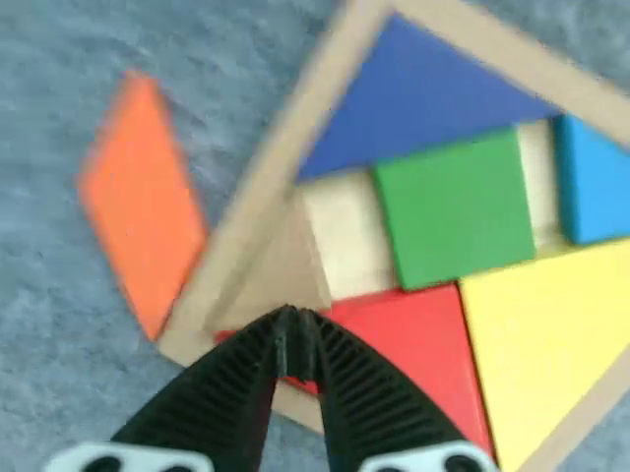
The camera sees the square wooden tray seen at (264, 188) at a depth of 11.5 centimetres.
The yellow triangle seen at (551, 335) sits 12.0 centimetres from the camera.
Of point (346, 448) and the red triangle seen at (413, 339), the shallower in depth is point (346, 448).
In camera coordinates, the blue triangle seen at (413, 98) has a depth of 10.7 centimetres.
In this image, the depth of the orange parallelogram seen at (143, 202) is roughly 11.8 centimetres.
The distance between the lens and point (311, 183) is 11.6 centimetres.
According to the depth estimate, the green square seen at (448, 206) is 11.3 centimetres from the camera.
